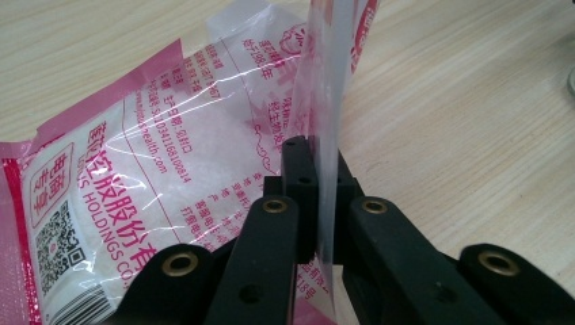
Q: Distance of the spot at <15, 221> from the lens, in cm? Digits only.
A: 13
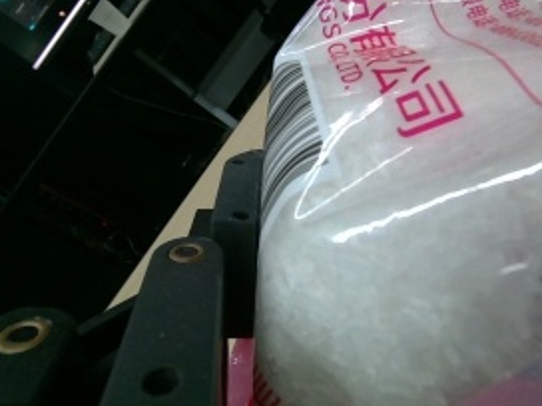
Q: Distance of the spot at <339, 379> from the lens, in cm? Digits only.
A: 6
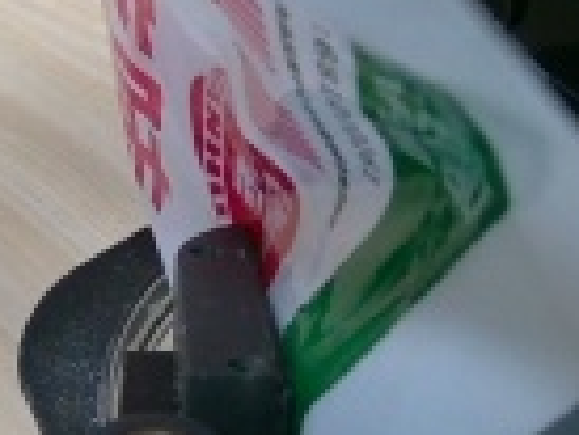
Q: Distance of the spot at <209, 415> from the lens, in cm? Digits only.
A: 8
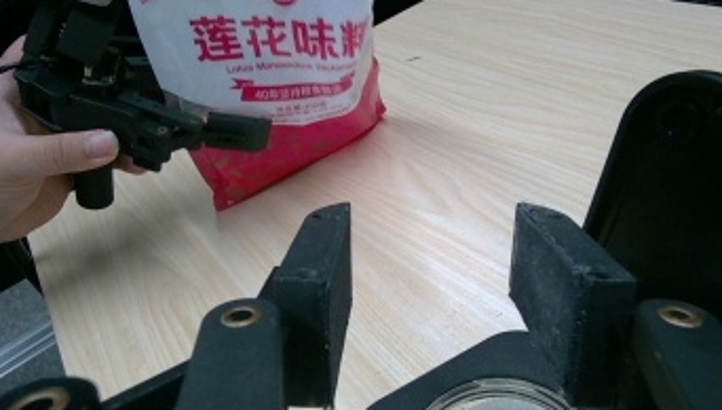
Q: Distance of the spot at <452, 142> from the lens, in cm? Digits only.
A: 36
